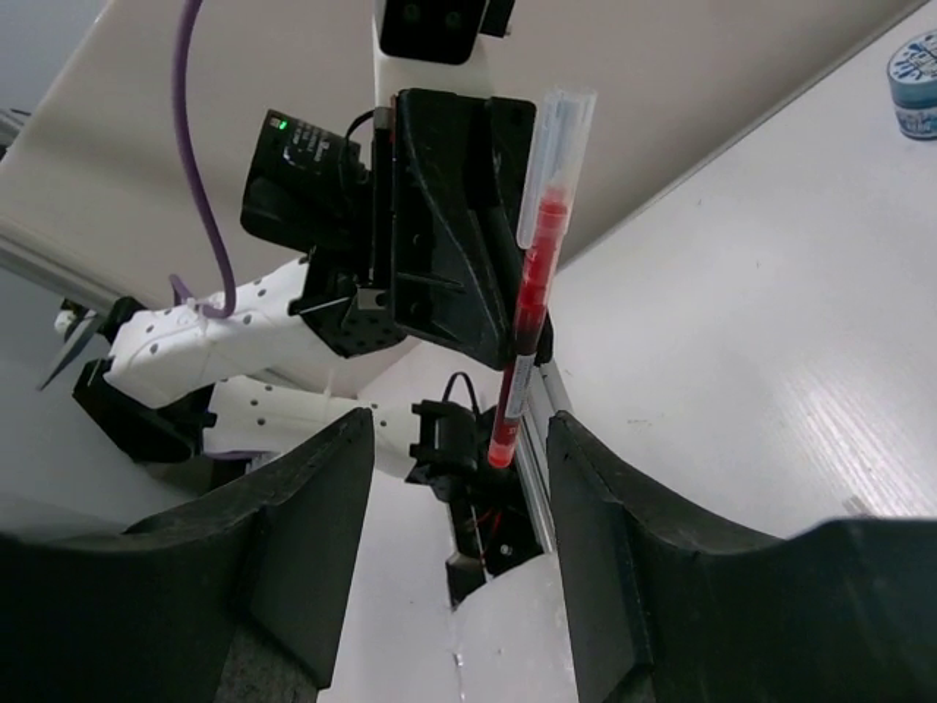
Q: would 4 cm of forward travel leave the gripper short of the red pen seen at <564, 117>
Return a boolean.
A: True
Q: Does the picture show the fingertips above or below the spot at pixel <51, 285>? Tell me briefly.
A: In the picture, the fingertips are below the spot at pixel <51, 285>.
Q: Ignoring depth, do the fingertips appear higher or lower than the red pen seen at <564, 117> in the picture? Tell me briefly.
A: The fingertips are lower in the picture.
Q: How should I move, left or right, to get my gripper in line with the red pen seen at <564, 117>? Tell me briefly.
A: Compared with the jaws, the red pen seen at <564, 117> is off to the right.
